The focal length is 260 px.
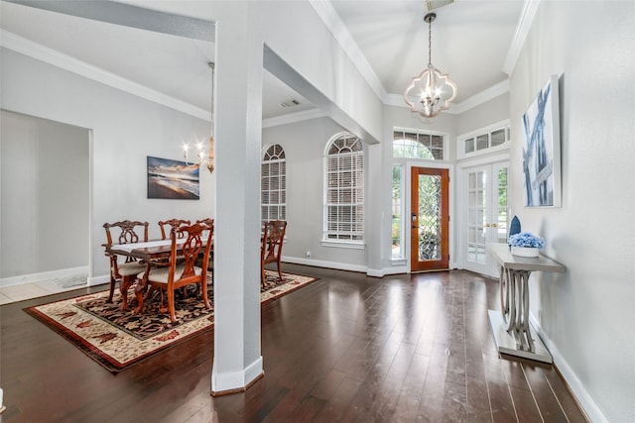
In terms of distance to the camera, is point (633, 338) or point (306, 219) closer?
point (633, 338)

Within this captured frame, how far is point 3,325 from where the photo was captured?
2664 mm

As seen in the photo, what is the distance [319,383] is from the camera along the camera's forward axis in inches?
71.7

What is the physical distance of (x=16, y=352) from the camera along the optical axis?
7.14 feet

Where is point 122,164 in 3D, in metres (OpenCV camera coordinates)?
(-3.27, -0.78, 4.41)

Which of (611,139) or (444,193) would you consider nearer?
(611,139)

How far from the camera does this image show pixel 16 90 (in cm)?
332

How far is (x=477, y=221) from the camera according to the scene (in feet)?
16.2

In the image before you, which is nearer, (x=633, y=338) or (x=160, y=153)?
(x=633, y=338)

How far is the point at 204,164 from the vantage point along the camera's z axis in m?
5.73

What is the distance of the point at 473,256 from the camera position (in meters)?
5.05

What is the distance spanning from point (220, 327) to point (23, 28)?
4336mm

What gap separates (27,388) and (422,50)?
505 cm

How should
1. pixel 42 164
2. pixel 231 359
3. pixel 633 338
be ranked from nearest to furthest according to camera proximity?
pixel 633 338
pixel 231 359
pixel 42 164

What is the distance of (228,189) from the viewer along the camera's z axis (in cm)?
174

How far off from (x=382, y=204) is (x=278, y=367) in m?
3.48

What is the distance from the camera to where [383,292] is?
387cm

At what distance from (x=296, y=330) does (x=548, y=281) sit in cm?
235

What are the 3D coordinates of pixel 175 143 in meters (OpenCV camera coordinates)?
(-2.81, -1.35, 5.20)

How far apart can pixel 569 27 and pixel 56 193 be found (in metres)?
6.97

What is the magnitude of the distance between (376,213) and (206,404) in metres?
3.83

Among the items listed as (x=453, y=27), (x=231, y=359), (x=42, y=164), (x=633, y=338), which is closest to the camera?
(x=633, y=338)

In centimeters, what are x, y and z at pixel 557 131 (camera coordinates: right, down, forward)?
(185, -62, 203)
